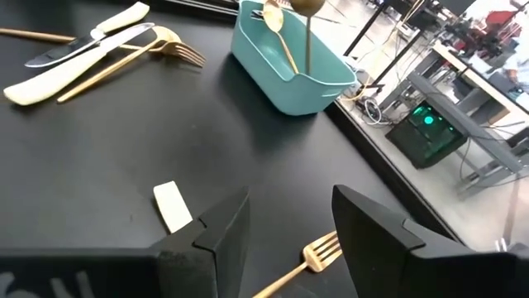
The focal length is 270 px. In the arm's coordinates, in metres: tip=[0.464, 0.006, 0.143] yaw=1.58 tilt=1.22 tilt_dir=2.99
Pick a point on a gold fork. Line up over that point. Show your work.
Gold fork: pixel (307, 257)
Spot straight below the gripper: below the image
Gap right in the image ≈ 0.098 m
Gap up in the image ≈ 0.057 m
Image right, in the arm's axes = (cos(yaw), sin(yaw)) = (cos(1.58), sin(1.58)) = (-0.009, 1.000)
Image up, in the arm's axes = (-sin(yaw), cos(yaw)) = (-1.000, -0.009)
Move = gap right · image right + gap up · image up = 0.098 · (-0.009, 1.000) + 0.057 · (-1.000, -0.009) = (-0.058, 0.097) m
New position = tip + move = (0.464, 0.006) + (-0.058, 0.097) = (0.406, 0.103) m
Distance to move = √((-0.058)² + 0.097²) = 0.113 m
Lined up already (within 0.02 m)? 0.113 ≥ 0.02, so no
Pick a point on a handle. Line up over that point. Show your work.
Handle: pixel (307, 45)
Spot straight below the gripper: below the image
Gap right in the image ≈ 0.089 m
Gap up in the image ≈ 0.385 m
Image right, in the arm's axes = (cos(yaw), sin(yaw)) = (cos(1.58), sin(1.58)) = (-0.009, 1.000)
Image up, in the arm's axes = (-sin(yaw), cos(yaw)) = (-1.000, -0.009)
Move = gap right · image right + gap up · image up = 0.089 · (-0.009, 1.000) + 0.385 · (-1.000, -0.009) = (-0.386, 0.086) m
New position = tip + move = (0.464, 0.006) + (-0.386, 0.086) = (0.078, 0.092) m
Distance to move = √((-0.386)² + 0.086²) = 0.395 m
Lined up already (within 0.02 m)? 0.395 ≥ 0.02, so no
